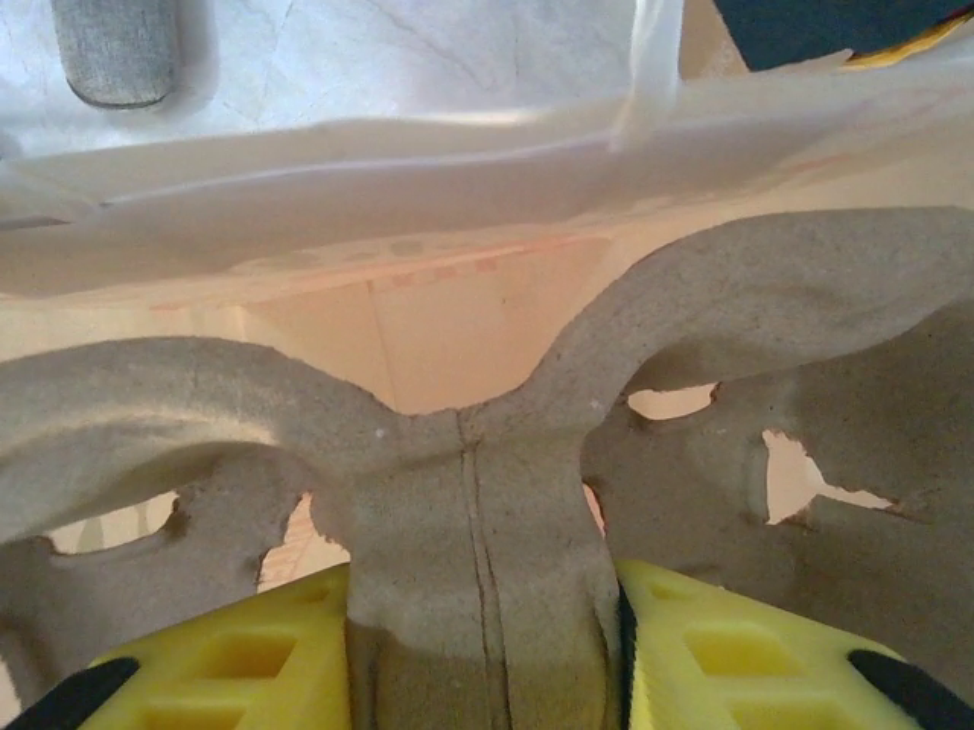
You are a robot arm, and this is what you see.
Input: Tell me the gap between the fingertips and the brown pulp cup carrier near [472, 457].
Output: About 1.1 in from the brown pulp cup carrier near [472, 457].
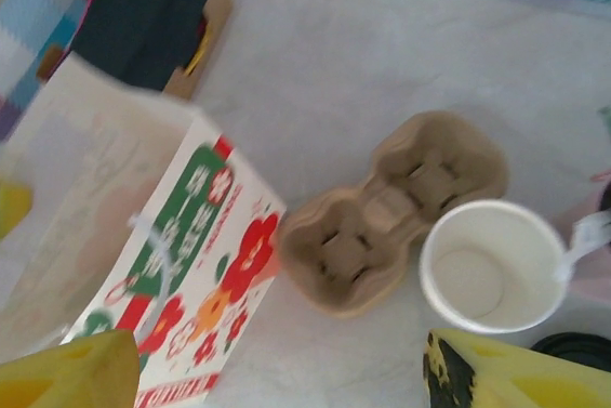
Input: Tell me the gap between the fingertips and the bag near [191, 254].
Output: About 7.9 in from the bag near [191, 254].
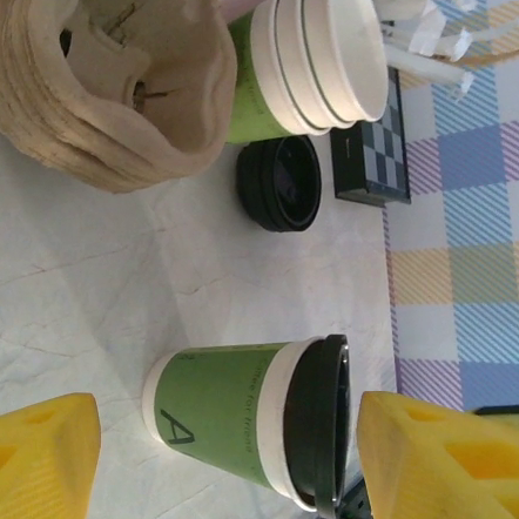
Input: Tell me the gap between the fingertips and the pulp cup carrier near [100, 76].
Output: About 7.7 in from the pulp cup carrier near [100, 76].
